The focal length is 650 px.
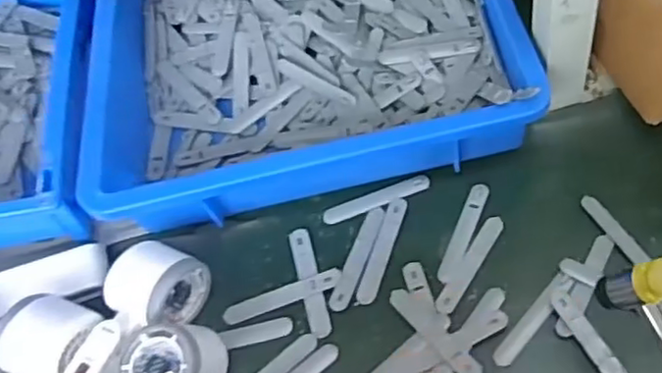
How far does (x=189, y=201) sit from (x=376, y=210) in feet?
0.497

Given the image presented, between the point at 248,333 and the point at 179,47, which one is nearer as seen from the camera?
the point at 248,333

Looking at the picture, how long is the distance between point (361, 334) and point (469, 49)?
0.902 ft

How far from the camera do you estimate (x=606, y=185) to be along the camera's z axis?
1.786 ft

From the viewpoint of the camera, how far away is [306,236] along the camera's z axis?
57.5 cm

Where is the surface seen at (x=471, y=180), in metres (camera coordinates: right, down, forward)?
(0.127, -0.005, 0.570)

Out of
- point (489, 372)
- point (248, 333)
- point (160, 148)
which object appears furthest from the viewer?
point (160, 148)

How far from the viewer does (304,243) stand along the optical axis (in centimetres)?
57.2

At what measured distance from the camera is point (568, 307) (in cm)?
48.7

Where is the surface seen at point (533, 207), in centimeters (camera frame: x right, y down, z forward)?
(17.8, 1.9, 54.7)

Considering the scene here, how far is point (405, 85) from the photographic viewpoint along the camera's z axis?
595 mm

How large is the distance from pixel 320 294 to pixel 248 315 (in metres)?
0.058

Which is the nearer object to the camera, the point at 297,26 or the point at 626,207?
the point at 626,207

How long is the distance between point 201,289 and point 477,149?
25.3cm

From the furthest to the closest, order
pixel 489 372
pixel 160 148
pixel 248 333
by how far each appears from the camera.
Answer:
pixel 160 148, pixel 248 333, pixel 489 372

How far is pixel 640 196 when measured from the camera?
1.739 feet

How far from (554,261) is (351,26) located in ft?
0.990

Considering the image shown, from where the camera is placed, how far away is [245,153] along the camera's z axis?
62.8 centimetres

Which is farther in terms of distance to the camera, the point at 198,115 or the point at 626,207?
the point at 198,115

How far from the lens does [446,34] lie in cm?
60.7

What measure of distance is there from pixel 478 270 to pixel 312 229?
148 mm

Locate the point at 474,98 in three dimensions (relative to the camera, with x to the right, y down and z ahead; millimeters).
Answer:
(129, -78, 564)

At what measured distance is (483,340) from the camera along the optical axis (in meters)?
0.493
